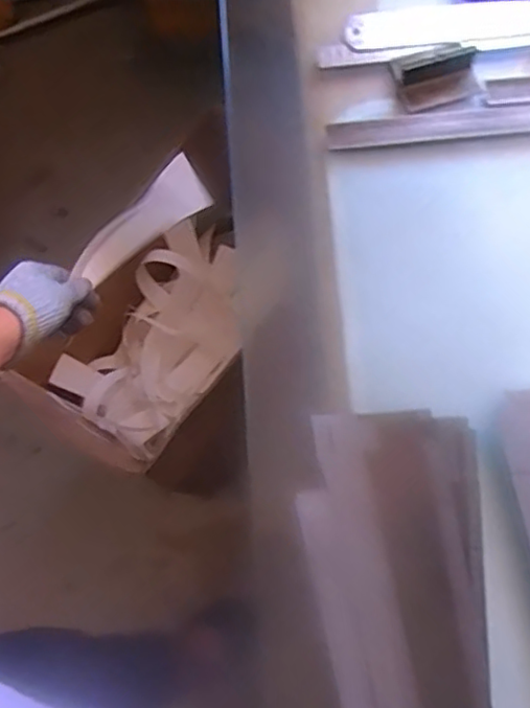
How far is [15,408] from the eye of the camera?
52.11 inches

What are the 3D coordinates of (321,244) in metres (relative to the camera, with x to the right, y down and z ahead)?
(0.053, -0.099, 0.581)

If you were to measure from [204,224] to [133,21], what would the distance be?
84.3cm

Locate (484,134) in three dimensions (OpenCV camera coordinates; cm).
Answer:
(20.4, -20.2, 58.3)

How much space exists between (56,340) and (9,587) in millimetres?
656

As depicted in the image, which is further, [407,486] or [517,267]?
[517,267]

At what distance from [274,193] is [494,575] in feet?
3.560

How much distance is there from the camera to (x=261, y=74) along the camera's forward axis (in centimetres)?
131.5

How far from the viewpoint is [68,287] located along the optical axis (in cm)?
62.0

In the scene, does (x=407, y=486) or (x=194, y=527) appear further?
(x=194, y=527)

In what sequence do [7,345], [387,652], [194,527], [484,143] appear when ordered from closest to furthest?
[387,652] → [7,345] → [484,143] → [194,527]

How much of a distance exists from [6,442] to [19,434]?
33 millimetres

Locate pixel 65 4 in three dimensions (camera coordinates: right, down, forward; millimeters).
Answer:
(-502, -881, 1662)

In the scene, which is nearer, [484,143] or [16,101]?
[484,143]

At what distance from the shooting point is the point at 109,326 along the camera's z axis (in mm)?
1053

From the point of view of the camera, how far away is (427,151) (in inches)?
23.04

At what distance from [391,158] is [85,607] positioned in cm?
109.6

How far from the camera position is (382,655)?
464mm

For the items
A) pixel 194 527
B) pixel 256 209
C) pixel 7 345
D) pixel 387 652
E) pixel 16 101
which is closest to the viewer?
pixel 387 652

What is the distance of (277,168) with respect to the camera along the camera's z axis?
4.562 feet

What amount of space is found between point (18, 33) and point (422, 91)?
1.392 meters

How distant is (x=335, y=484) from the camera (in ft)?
1.613

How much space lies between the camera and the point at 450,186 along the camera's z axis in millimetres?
578
